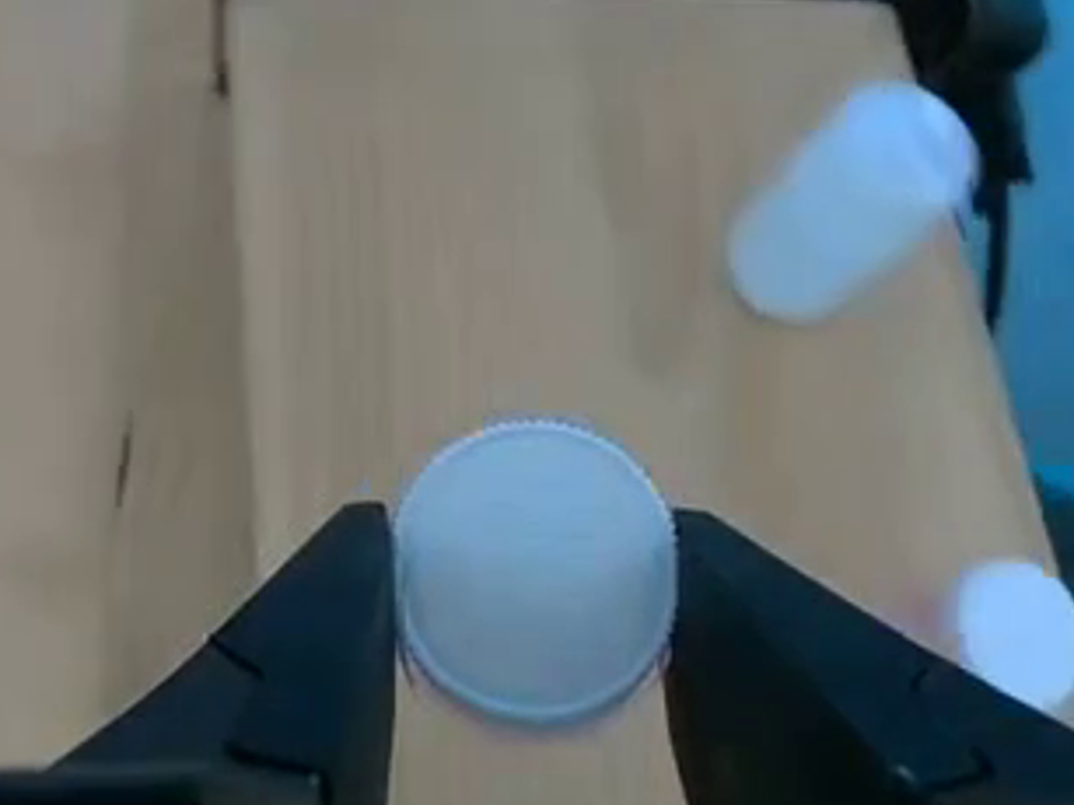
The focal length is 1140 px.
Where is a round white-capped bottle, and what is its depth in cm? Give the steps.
Pixel: (530, 568)
Edges: (535, 421), (535, 722)
Apparent size = 722 − 421 = 301 px
Actual size ≈ 2.7 cm
Distance from the camera = focal length × actual size / apparent size = 1140 × 2.7 / 301 = 10.2 cm
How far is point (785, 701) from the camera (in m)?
0.079
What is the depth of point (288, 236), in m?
0.274
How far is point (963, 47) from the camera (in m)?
0.337
